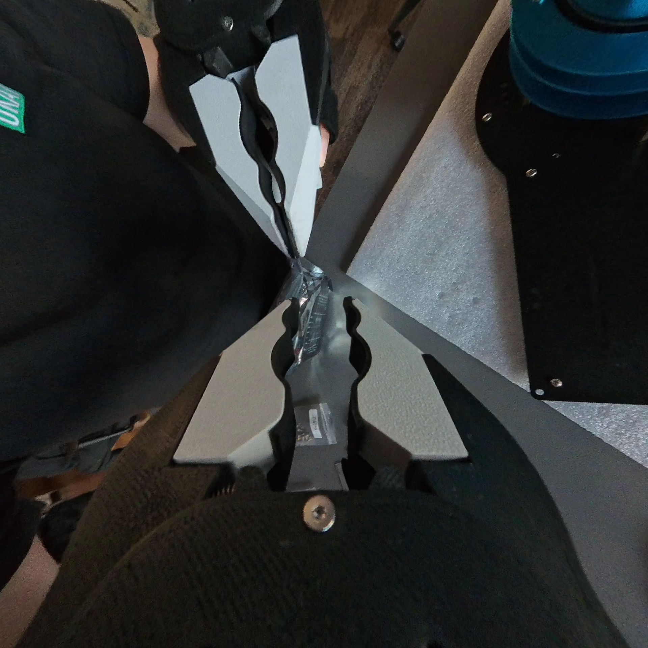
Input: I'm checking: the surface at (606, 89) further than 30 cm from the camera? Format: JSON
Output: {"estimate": false}
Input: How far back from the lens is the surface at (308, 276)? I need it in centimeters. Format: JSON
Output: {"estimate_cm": 16.8}
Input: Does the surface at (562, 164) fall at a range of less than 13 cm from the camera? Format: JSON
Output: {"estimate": false}
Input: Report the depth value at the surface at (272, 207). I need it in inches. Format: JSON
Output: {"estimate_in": 5.8}
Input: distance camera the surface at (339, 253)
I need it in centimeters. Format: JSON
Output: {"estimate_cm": 28.0}
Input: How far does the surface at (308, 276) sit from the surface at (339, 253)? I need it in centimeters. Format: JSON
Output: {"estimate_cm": 12.2}
